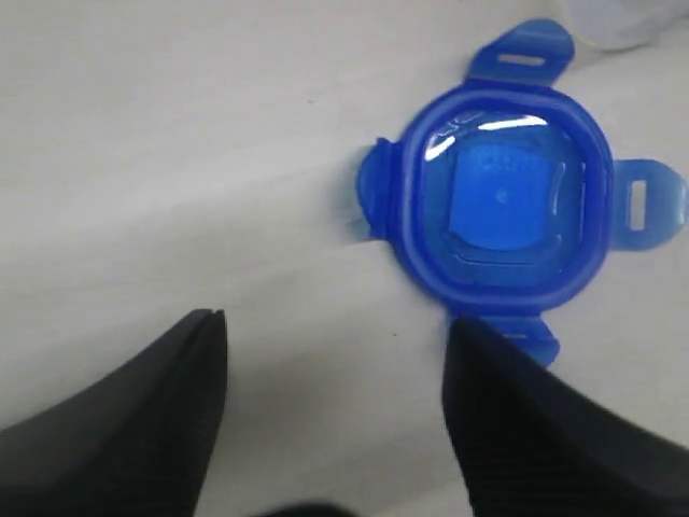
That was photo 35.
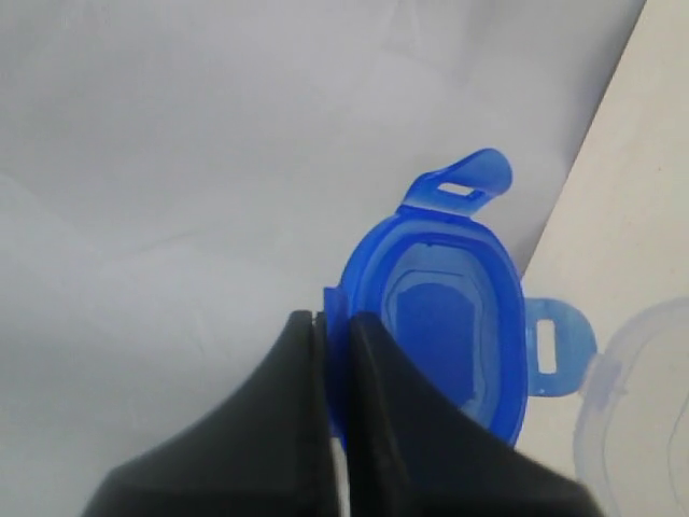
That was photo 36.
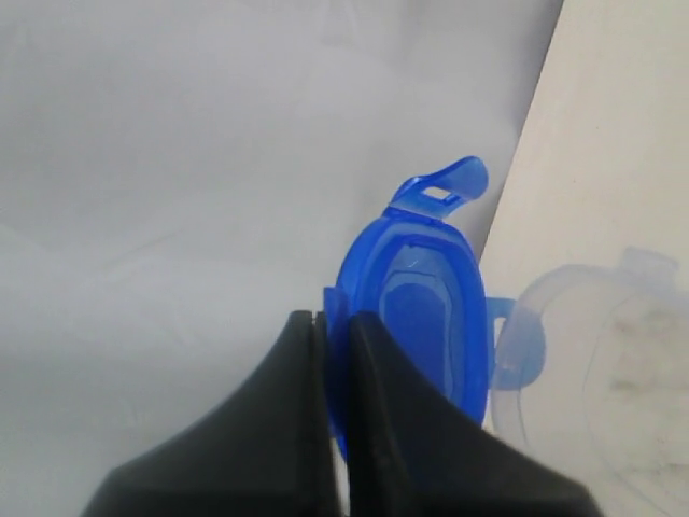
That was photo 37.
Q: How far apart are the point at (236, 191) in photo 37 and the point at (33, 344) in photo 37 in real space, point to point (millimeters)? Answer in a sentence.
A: The distance of the point at (236, 191) in photo 37 from the point at (33, 344) in photo 37 is about 170 mm.
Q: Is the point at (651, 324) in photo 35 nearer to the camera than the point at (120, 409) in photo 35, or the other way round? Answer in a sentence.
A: From the camera's viewpoint, the closer of the point at (120, 409) in photo 35 and the point at (651, 324) in photo 35 is the point at (120, 409) in photo 35.
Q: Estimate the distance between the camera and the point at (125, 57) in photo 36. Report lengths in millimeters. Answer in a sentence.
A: The distance between the lens and the point at (125, 57) in photo 36 is 314 mm.
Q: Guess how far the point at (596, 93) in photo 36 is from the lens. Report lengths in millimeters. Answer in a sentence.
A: The range from the camera to the point at (596, 93) in photo 36 is 420 mm.
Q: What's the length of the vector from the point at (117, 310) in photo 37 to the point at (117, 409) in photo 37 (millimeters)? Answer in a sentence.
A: The distance from the point at (117, 310) in photo 37 to the point at (117, 409) in photo 37 is 79 mm.
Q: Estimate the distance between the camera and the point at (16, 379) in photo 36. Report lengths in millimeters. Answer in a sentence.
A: The camera sees the point at (16, 379) in photo 36 at a depth of 345 mm.
